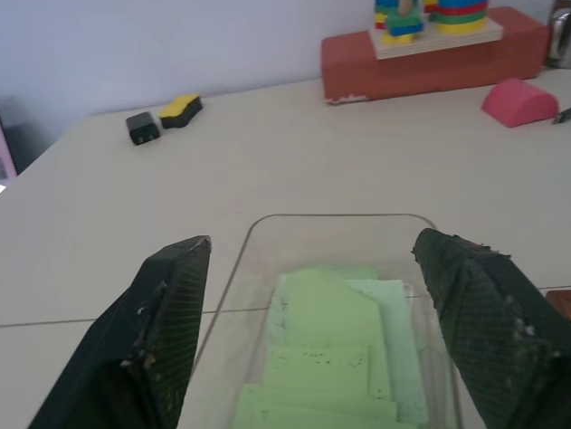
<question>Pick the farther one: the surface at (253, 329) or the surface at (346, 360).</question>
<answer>the surface at (253, 329)</answer>
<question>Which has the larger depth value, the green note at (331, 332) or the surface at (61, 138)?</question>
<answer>the surface at (61, 138)</answer>
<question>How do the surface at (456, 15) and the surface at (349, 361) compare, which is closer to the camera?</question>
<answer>the surface at (349, 361)</answer>
